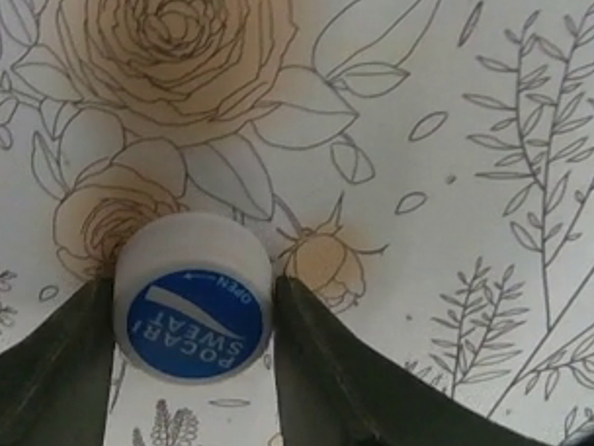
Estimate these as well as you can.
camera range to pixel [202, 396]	16.6 cm
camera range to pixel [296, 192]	14.3 cm
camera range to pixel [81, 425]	9.3 cm
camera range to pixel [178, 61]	12.7 cm
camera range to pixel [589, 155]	14.5 cm
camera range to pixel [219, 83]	13.0 cm
